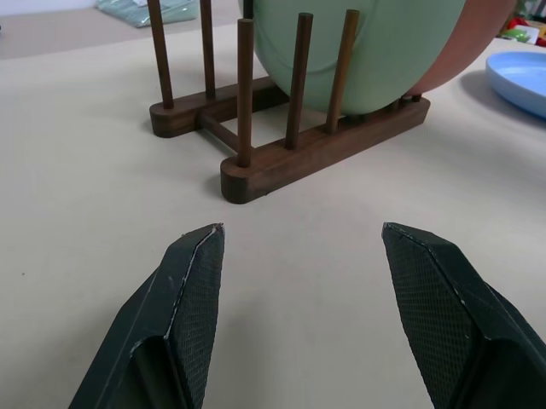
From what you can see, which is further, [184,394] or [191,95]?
[191,95]

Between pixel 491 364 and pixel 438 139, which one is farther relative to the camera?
pixel 438 139

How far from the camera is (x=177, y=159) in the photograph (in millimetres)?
229

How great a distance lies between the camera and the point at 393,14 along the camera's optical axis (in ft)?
0.59

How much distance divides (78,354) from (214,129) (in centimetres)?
16.7

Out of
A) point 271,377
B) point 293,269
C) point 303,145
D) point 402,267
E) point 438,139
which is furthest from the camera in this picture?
point 438,139

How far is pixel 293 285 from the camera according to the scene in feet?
0.50

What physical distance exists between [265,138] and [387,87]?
0.10 meters

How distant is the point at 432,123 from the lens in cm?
30.5

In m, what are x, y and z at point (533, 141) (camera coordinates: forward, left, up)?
(0.291, -0.227, 0.056)

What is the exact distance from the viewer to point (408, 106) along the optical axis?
28.2 centimetres

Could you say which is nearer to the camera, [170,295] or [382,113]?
[170,295]

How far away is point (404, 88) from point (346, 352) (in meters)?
0.17

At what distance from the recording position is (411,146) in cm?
26.8

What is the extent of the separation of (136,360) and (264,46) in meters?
0.25

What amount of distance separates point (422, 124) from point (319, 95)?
12.0 cm

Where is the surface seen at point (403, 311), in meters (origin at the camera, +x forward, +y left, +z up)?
(0.093, -0.036, -0.029)

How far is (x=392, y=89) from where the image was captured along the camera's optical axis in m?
0.21

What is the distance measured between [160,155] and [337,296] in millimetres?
154

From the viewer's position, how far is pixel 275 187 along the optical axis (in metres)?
0.21

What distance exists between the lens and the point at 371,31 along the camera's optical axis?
191 millimetres

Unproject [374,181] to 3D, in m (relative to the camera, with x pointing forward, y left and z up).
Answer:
(0.226, -0.067, 0.016)

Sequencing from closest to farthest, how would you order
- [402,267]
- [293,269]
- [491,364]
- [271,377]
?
[491,364] → [402,267] → [271,377] → [293,269]
